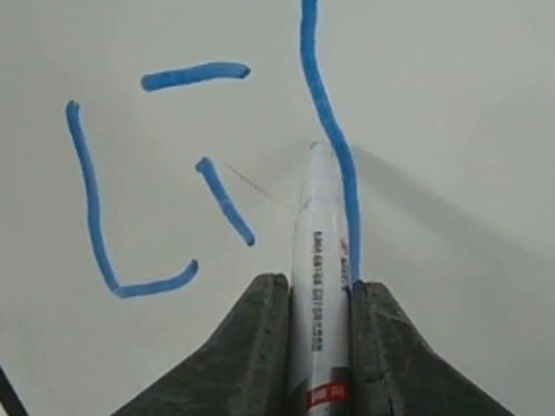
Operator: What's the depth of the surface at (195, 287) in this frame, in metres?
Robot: About 0.21 metres.
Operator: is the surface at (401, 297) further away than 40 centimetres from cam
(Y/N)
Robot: N.
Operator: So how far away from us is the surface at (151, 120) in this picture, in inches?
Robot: About 7 inches.
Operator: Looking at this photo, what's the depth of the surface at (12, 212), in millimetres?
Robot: About 202 millimetres.
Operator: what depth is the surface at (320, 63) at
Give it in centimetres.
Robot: About 17 centimetres.
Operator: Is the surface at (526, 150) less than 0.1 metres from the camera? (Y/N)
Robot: N.
